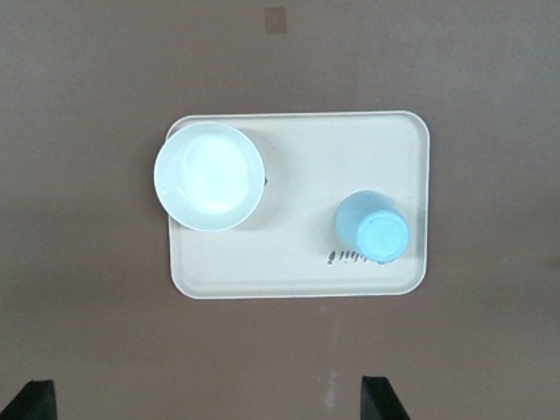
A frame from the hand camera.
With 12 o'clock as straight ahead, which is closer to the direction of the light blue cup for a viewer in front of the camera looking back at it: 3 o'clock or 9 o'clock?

9 o'clock

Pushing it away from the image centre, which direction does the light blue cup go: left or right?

right

